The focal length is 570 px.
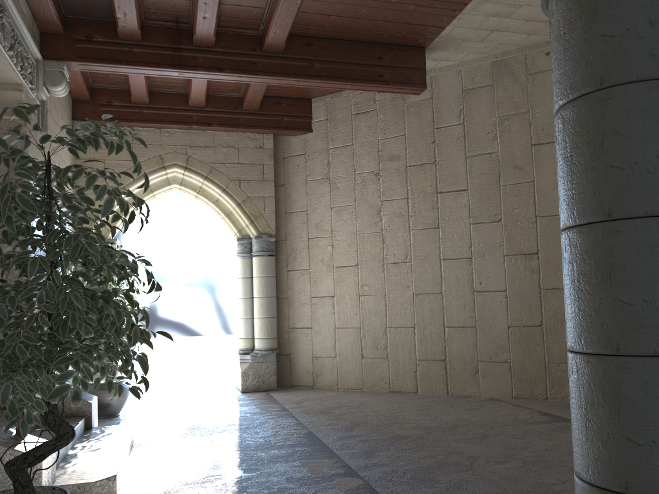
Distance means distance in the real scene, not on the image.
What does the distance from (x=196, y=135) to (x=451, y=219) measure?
2.96 metres

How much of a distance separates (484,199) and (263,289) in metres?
2.58

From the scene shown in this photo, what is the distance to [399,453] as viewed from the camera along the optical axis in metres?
3.53

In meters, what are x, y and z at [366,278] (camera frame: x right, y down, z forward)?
(0.40, 0.06, 6.18)

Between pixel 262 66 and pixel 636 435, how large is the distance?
4.64 metres

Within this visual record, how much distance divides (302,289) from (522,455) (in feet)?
11.9

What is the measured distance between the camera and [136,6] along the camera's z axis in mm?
4181

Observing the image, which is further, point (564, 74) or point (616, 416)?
point (564, 74)

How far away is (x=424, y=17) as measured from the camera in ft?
15.7

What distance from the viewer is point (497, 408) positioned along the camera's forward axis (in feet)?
16.1

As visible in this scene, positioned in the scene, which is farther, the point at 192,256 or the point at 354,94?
the point at 192,256

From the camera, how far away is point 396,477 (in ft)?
9.98

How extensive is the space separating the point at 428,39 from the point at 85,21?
9.64ft

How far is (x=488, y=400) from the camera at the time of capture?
5.33 meters

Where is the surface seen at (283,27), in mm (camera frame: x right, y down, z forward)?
(-367, -1960, 4547)

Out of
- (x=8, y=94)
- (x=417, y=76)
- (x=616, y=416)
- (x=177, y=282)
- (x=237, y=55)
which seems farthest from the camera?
(x=177, y=282)

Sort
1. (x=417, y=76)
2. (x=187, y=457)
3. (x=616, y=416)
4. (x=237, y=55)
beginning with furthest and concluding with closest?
(x=417, y=76), (x=237, y=55), (x=187, y=457), (x=616, y=416)

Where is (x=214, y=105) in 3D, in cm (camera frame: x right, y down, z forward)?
(-127, -186, 630)

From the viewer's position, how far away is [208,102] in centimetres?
629

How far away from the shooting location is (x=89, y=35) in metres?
4.59

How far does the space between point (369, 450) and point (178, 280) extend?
511 centimetres

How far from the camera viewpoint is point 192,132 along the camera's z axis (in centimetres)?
636

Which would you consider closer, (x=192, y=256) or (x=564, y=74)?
(x=564, y=74)
